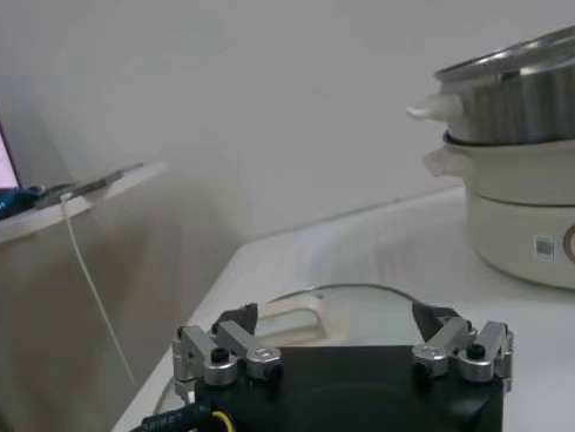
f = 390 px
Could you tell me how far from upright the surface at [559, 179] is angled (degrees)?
3

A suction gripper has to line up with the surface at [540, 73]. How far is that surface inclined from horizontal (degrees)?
89

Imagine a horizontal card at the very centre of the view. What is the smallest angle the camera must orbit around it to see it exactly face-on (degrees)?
74

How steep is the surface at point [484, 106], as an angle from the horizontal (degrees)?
88

